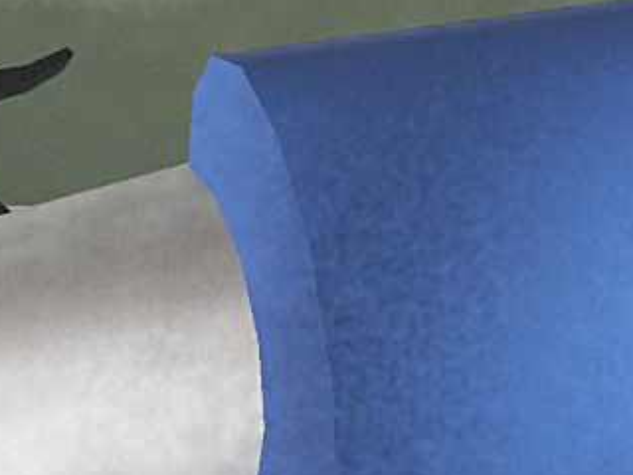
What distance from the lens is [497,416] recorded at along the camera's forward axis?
379 mm

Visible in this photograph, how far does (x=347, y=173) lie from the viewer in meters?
0.374

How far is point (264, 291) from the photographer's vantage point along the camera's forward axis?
0.405 m

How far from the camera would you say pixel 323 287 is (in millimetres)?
365

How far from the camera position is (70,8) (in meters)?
1.902

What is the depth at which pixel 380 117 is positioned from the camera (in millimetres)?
381

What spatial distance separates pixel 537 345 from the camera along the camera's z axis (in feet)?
1.233
